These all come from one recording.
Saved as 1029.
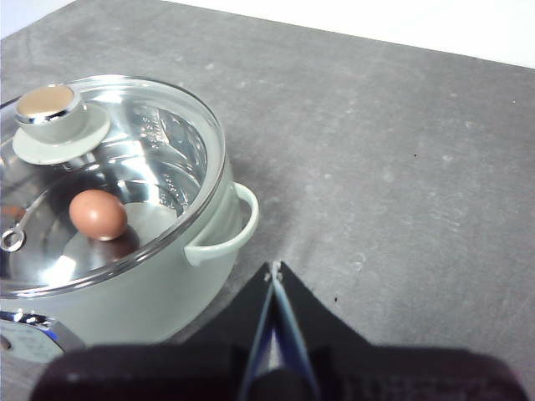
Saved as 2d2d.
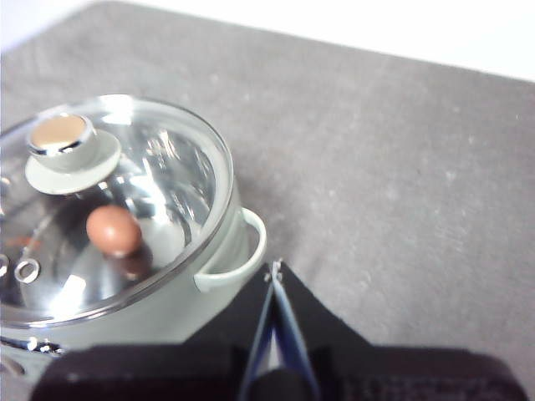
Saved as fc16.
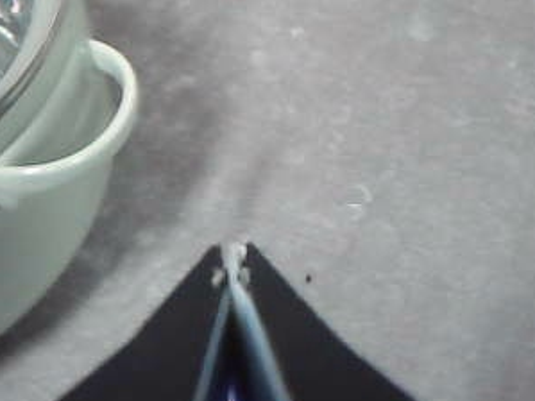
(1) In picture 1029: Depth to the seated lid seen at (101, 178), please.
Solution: approximately 40.8 cm
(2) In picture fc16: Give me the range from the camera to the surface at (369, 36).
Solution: approximately 48.2 cm
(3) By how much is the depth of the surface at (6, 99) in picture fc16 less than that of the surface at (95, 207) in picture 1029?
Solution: 6.3 cm
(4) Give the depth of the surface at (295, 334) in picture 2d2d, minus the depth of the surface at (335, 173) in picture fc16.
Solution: -34.3 cm
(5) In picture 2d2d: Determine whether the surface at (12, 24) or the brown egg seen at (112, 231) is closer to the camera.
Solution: the brown egg seen at (112, 231)
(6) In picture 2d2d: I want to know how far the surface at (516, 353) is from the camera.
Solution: approximately 34.6 cm
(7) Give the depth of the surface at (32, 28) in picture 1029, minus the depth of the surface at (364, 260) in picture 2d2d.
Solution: 35.6 cm
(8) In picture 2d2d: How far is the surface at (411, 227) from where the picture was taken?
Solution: approximately 44.2 cm
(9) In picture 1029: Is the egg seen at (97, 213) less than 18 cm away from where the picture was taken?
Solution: no
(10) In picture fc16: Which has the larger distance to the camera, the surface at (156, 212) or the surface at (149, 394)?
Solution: the surface at (156, 212)
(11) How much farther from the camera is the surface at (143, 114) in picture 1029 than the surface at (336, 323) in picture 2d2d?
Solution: 29.0 cm
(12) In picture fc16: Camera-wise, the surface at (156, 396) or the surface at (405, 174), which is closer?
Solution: the surface at (156, 396)
